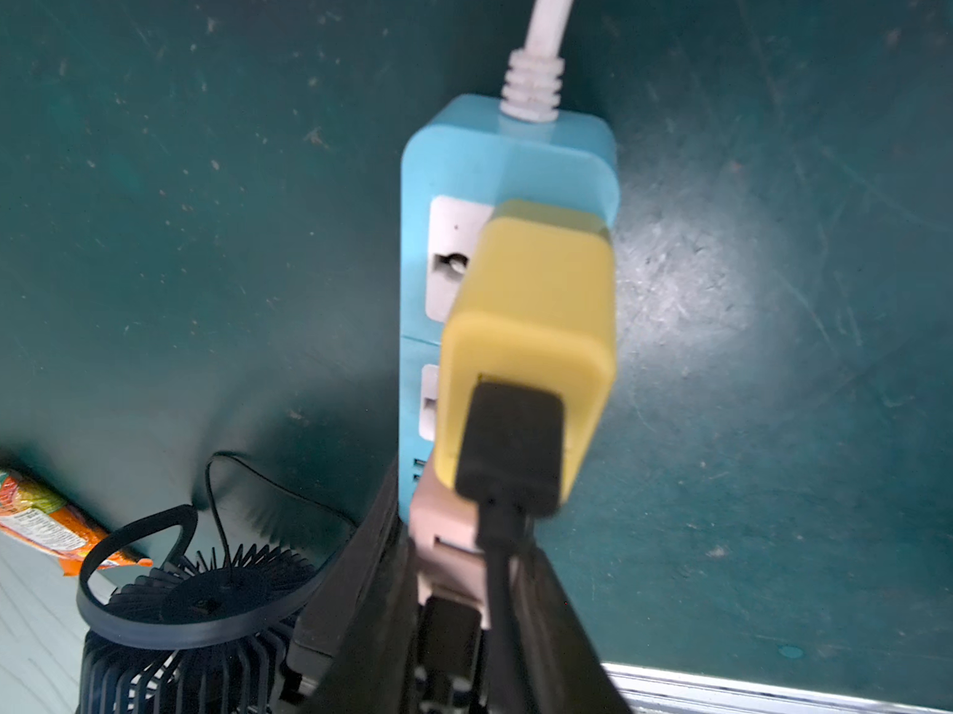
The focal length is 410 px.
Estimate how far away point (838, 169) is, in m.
0.104
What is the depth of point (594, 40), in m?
0.101
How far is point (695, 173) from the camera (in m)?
0.112
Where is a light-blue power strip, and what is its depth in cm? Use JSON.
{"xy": [478, 156], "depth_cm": 8.8}
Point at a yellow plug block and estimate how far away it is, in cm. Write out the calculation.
Position in the image: (532, 321)
Opposite edges: (442, 338), (615, 360)
Apparent size = √((615 - 442)² + (360 - 338)²) = 174 px
Real size ≈ 2.9 cm
Depth = focal length × real size / apparent size = 410 × 2.9 / 174 = 6.8 cm
